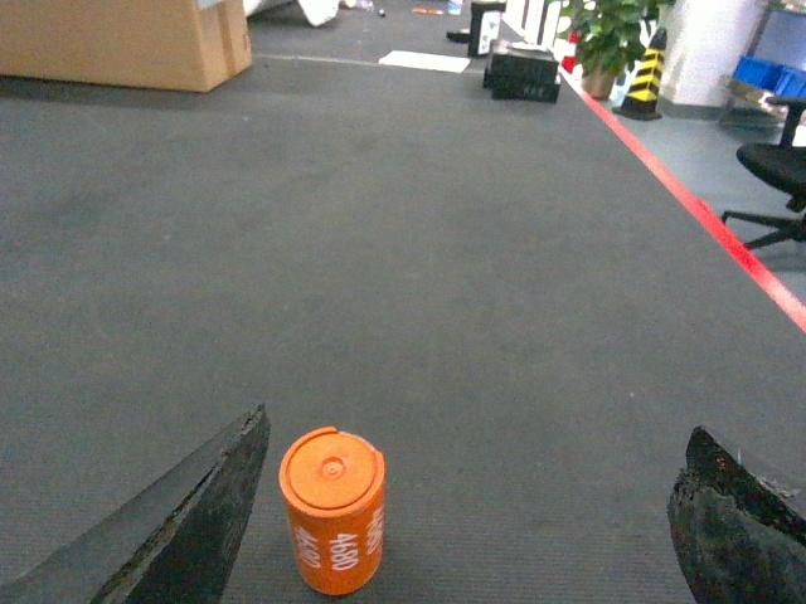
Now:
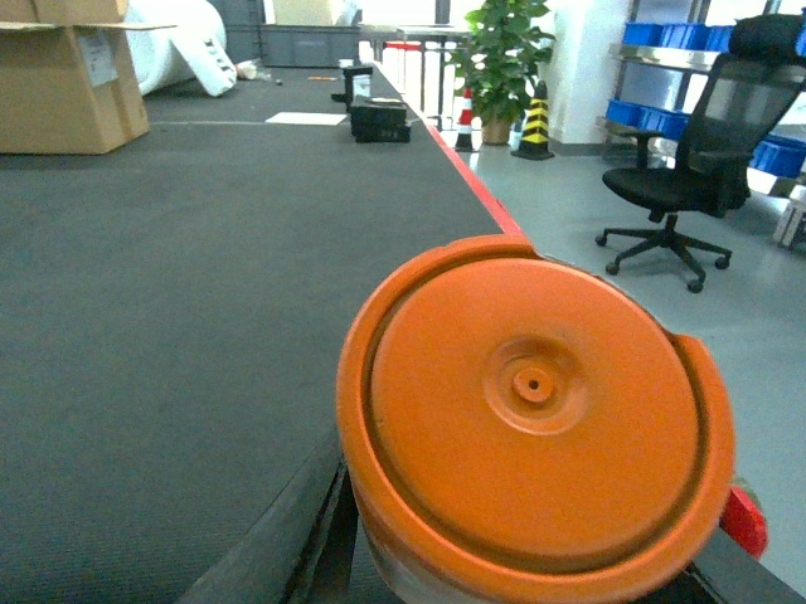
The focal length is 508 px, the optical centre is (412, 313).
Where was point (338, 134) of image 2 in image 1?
[465, 84]
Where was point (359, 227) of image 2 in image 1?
[531, 226]
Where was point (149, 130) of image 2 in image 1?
[251, 64]
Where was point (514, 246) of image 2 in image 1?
moved
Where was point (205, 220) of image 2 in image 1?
[337, 198]
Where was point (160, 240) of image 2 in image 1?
[286, 225]
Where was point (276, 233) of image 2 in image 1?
[428, 226]
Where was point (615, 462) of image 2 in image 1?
out of view
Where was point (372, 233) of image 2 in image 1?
[550, 238]
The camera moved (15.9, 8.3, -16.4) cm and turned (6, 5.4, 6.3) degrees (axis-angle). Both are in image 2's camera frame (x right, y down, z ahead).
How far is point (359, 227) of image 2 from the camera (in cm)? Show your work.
Same point in image 1: (531, 226)
Lens distortion: small
Corrected for the turn = (531, 226) rotated by (-6, -5.4, -6.3) degrees = (473, 271)
Shift in x = 473 - 359 = 114 px
Pixels from centre = 473 - 412 = 61 px
Depth = (focal length · move right - pixels from centre · move ahead) / shift = (508 · 15.9 - 61 · (-16.4)) / 114 = (8077.2 - (-1000.4)) / 114 = 9077.6 / 114 = 79.6 cm
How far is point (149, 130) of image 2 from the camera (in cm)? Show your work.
Same point in image 1: (251, 64)
Lens distortion: small
Corrected for the turn = (251, 64) rotated by (-6, -5.4, -6.3) degrees = (181, 140)
Shift in x = 181 - 149 = 32 px
Pixels from centre = 181 - 412 = -231 px
Depth = (focal length · move right - pixels from centre · move ahead) / shift = (508 · 15.9 - (-231) · (-16.4)) / 32 = (8077.2 - 3788.4) / 32 = 4288.8 / 32 = 134.0 cm
